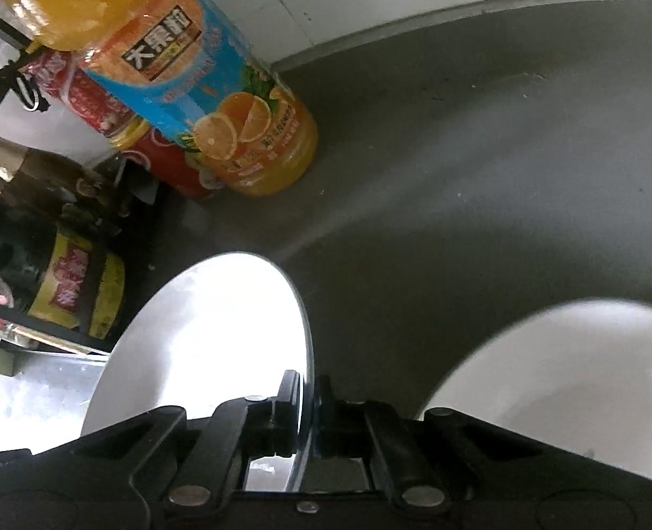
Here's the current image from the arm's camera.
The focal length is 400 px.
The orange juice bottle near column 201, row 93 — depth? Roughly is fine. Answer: Roughly 218mm
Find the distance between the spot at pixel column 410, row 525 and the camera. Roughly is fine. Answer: Roughly 48mm
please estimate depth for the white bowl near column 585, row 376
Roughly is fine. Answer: Roughly 152mm
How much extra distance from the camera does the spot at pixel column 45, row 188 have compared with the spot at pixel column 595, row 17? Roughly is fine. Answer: Roughly 56mm
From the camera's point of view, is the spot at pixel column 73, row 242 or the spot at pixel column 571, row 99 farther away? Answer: The spot at pixel column 73, row 242
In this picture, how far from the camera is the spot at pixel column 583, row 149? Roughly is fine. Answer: Roughly 202mm
